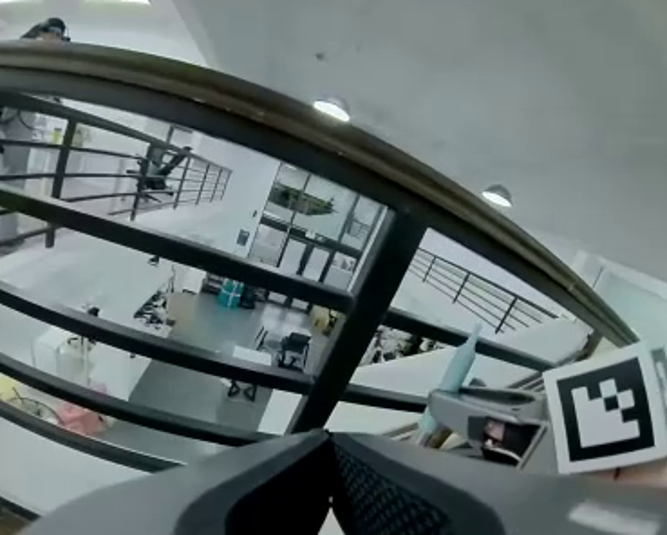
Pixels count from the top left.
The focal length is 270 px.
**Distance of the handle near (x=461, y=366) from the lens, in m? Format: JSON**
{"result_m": 0.237}

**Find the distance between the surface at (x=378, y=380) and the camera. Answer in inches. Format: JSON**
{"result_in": 84.2}

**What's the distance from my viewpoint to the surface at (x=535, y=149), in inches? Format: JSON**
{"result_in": 134.6}

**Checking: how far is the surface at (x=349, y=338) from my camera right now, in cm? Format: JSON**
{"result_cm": 44.3}

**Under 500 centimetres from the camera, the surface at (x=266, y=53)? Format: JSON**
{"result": true}

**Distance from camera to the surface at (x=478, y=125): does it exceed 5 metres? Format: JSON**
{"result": false}

